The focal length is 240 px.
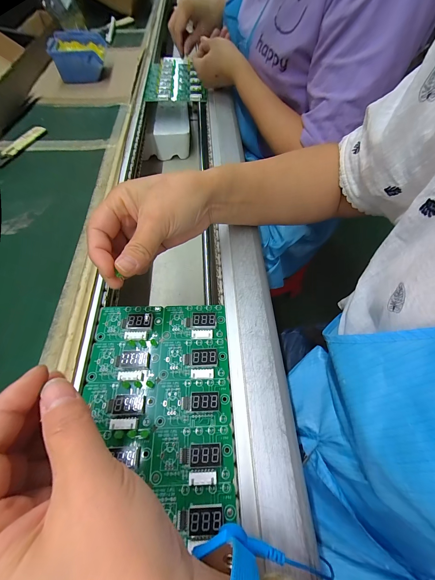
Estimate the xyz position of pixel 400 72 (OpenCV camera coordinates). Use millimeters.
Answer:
(238, -282, 314)

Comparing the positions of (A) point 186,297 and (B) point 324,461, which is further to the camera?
(A) point 186,297

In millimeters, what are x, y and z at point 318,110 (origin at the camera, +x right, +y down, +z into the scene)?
(147, -262, 353)

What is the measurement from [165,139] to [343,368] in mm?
557

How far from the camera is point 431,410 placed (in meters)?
0.165

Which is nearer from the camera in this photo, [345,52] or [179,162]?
[345,52]

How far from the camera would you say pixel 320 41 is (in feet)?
1.056

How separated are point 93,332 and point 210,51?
1.756 ft

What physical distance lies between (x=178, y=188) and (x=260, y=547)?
0.247m

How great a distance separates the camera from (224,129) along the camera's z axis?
1.365 ft

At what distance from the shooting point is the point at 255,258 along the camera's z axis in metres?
0.274

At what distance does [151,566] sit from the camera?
0.092 metres

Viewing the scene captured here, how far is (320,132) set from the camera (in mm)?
368

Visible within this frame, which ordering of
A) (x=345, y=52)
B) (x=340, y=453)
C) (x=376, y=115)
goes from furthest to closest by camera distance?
(x=345, y=52) → (x=340, y=453) → (x=376, y=115)

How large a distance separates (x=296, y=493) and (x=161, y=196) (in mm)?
243

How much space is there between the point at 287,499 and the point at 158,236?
217 millimetres

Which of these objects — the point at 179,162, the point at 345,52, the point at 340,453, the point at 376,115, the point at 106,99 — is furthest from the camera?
the point at 179,162

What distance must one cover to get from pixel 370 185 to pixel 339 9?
0.787ft

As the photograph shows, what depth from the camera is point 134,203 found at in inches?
7.90

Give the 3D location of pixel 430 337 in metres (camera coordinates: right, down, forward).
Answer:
(0.150, 0.033, 0.171)

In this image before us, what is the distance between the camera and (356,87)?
31.6 cm

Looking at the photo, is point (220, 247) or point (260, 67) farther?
point (260, 67)

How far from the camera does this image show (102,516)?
0.093 m
